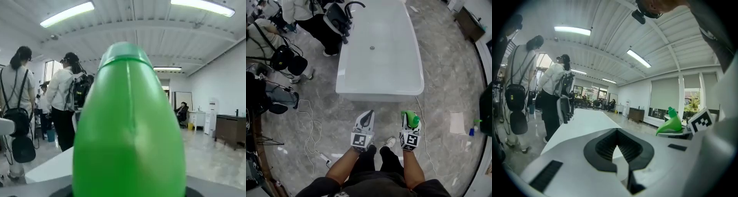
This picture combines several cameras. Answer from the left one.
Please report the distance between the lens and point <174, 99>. It's roughly 4.86m from the lens.
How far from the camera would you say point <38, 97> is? 2.92m from the camera.
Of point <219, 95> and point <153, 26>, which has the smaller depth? Going with point <153, 26>.
